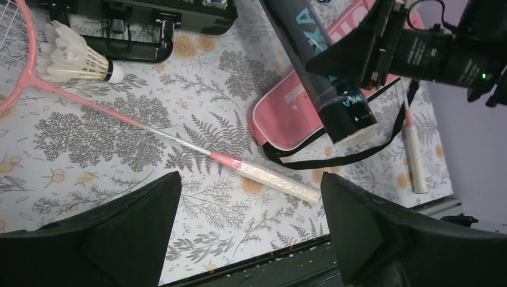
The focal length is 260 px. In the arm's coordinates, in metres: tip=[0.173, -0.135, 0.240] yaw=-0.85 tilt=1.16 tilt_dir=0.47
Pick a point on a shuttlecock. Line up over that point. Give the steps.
Shuttlecock: pixel (78, 57)
Where the gripper would land: (169, 192)
Gap right in the image ≈ -0.119 m
Gap up in the image ≈ 0.142 m
Image right, in the arm's axes = (cos(yaw), sin(yaw)) = (cos(-0.85), sin(-0.85)) = (0.660, -0.751)
Image up, in the arm's axes = (-sin(yaw), cos(yaw)) = (0.751, 0.660)
Move = gap right * image right + gap up * image up = -0.119 * (0.660, -0.751) + 0.142 * (0.751, 0.660) = (0.028, 0.183) m
Goal = tip + move = (0.173, -0.135) + (0.028, 0.183) = (0.201, 0.048) m
Length of the move = sqrt(0.028^2 + 0.183^2) = 0.185 m
Lined up already (within 0.02 m)? 0.185 >= 0.02, so no
